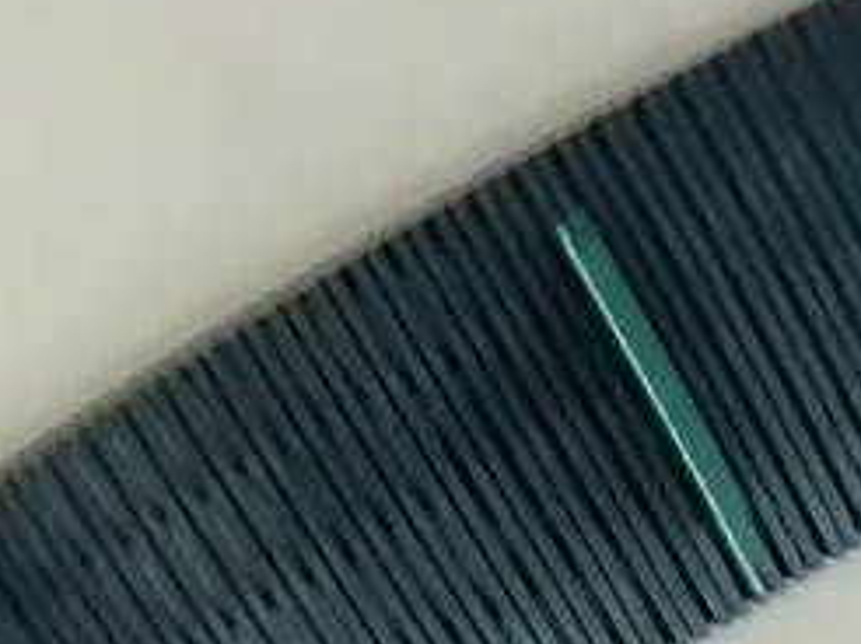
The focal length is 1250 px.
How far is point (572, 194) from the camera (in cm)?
40.7
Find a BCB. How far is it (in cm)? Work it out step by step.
Location: (656, 404)
Edges: (569, 219), (766, 579)
Size in pixels = sqrt((766 - 569)^2 + (579 - 219)^2) = 410 px
True size ≈ 14.2 cm
Distance = focal length * true size / size in pixels = 1250 * 14.2 / 410 = 43.3 cm
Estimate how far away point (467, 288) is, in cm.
40.8
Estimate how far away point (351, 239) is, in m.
0.419
